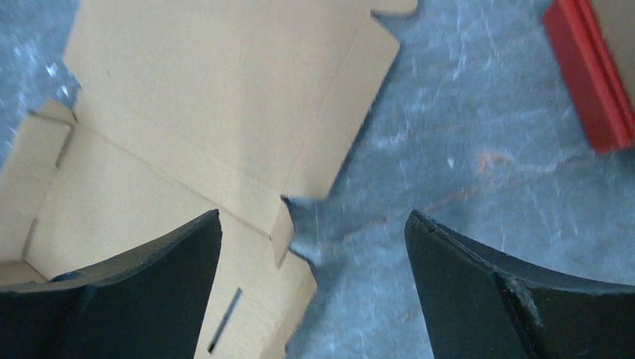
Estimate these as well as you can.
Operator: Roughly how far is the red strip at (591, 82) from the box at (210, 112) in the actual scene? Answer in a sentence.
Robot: The distance separating the red strip at (591, 82) and the box at (210, 112) is roughly 22.5 cm.
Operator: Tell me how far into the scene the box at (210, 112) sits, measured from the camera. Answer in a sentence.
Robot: The depth of the box at (210, 112) is 23.5 cm.
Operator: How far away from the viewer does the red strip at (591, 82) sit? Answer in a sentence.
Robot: Relative to the camera, the red strip at (591, 82) sits at a depth of 15.4 cm.
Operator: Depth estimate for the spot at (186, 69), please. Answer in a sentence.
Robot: The depth of the spot at (186, 69) is 24.2 cm.
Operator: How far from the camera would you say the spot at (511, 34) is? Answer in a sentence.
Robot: Measured from the camera, the spot at (511, 34) is 18.5 cm away.
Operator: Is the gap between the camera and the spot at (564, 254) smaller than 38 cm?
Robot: Yes
